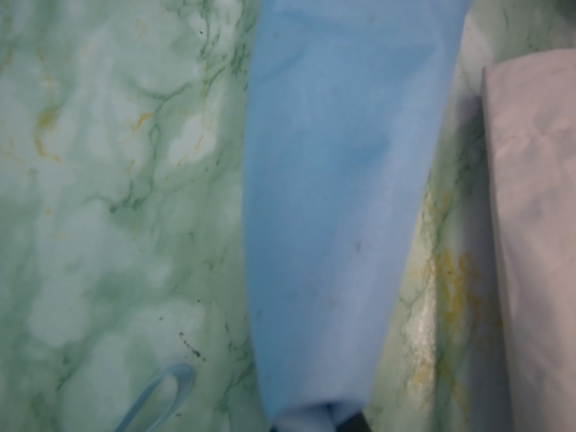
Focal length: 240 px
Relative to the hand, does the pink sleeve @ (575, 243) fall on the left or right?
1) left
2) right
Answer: 2
